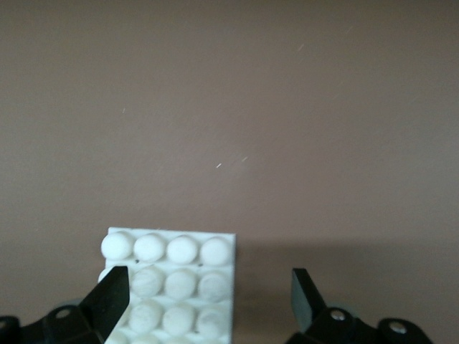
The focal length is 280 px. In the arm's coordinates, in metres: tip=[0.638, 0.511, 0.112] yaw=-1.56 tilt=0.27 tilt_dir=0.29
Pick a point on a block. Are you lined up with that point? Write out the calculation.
Block: at (181, 270)
Where the gripper would land: (227, 251)
Error right in the picture ≈ -0.042 m
Error up in the picture ≈ -0.016 m
Picture right, in the arm's axes = (cos(yaw), sin(yaw)) = (cos(-1.56), sin(-1.56)) = (0.011, -1.000)
Picture up, in the arm's axes = (-sin(yaw), cos(yaw)) = (1.000, 0.011)
Move = error right × picture right + error up × picture up = -0.042 × (0.011, -1.000) + (-0.016) × (1.000, 0.011) = (-0.016, 0.042) m
Target = tip + move = (0.638, 0.511) + (-0.016, 0.042) = (0.622, 0.553) m
Distance to move = √((-0.016)² + 0.042²) = 0.045 m
Lined up (within 0.02 m)? 0.045 ≥ 0.02, so no
